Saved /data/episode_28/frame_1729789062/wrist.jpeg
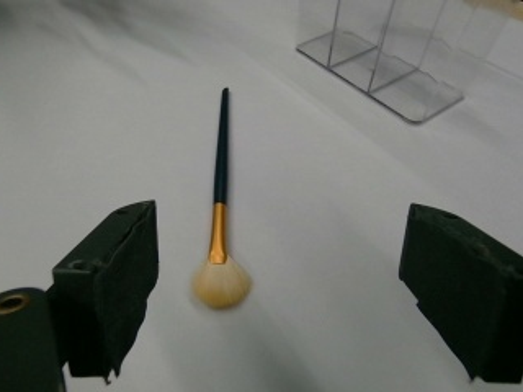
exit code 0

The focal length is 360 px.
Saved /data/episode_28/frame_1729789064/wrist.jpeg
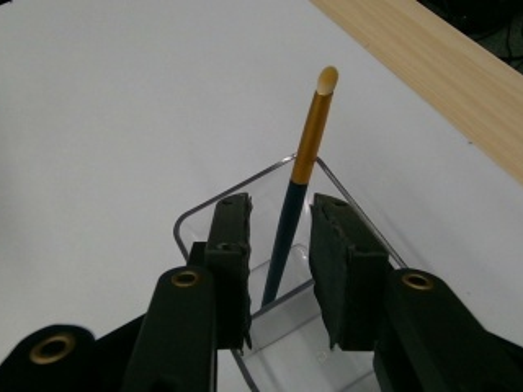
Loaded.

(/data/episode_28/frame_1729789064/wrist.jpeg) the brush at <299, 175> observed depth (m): 0.113
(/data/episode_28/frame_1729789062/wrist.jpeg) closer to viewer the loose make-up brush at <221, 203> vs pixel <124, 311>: pixel <124, 311>
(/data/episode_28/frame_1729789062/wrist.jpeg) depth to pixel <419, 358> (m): 0.147
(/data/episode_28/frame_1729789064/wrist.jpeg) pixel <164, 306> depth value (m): 0.062
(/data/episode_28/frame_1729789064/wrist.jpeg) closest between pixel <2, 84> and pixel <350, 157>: pixel <350, 157>
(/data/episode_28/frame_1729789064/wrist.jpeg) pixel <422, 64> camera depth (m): 0.326
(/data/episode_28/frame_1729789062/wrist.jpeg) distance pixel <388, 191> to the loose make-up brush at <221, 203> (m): 0.093
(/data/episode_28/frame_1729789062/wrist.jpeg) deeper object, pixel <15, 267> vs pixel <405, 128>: pixel <405, 128>
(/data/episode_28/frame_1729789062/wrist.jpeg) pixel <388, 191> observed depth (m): 0.203
